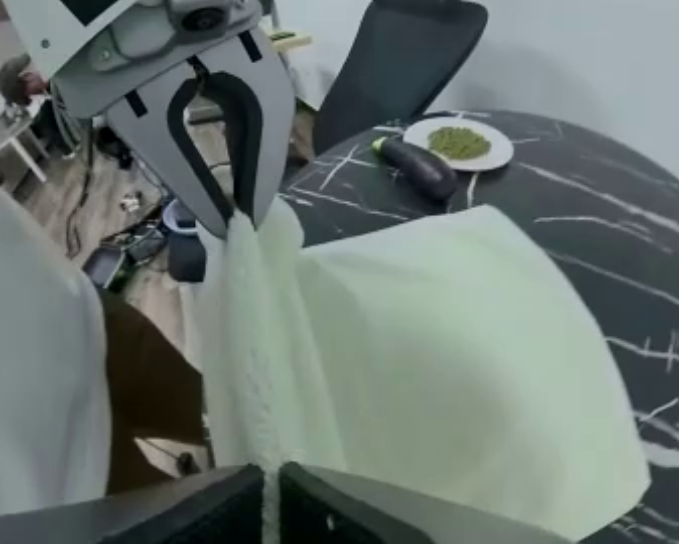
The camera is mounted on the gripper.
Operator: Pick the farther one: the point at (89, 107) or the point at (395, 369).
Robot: The point at (395, 369).
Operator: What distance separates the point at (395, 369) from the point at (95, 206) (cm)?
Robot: 272.1 centimetres.
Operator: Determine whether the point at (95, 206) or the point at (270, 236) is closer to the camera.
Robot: The point at (270, 236).
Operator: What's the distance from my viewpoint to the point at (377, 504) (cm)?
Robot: 7.0 centimetres.
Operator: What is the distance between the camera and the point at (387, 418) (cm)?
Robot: 20.5 centimetres.
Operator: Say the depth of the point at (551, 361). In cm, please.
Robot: 22.6 centimetres.
